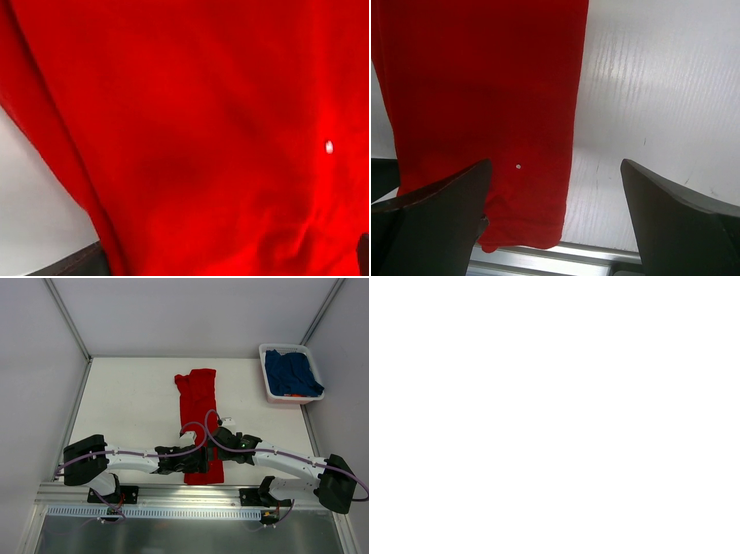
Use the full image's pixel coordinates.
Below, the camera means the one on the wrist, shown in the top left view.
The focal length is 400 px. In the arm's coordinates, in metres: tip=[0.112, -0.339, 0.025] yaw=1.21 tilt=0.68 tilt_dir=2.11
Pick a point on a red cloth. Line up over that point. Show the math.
Red cloth: at (221, 129)
Going straight down, the gripper lands at: (219, 224)
Offset right in the picture ≈ 0.004 m
Offset up in the picture ≈ 0.038 m
Picture right, in the arm's axes = (cos(yaw), sin(yaw)) = (cos(1.21), sin(1.21)) = (0.353, 0.936)
Picture up, in the arm's axes = (-sin(yaw), cos(yaw)) = (-0.936, 0.353)
Move = offset right × picture right + offset up × picture up = 0.004 × (0.353, 0.936) + 0.038 × (-0.936, 0.353) = (-0.034, 0.017) m
Goal = tip + move = (0.112, -0.339) + (-0.034, 0.017) = (0.078, -0.322) m
Distance to move = √((-0.034)² + 0.017²) = 0.038 m
Lined up before moving (within 0.02 m)? 0.038 ≥ 0.02, so no
